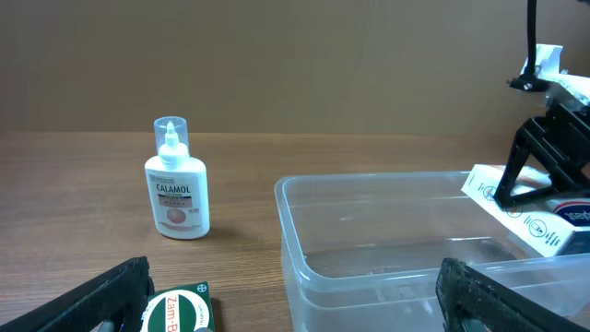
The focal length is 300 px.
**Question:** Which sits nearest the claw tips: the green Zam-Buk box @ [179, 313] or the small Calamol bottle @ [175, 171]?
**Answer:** The green Zam-Buk box.

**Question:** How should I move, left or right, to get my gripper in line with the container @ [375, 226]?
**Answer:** Right.

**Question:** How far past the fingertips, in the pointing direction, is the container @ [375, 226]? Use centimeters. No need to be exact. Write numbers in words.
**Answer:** Twenty-one centimetres.

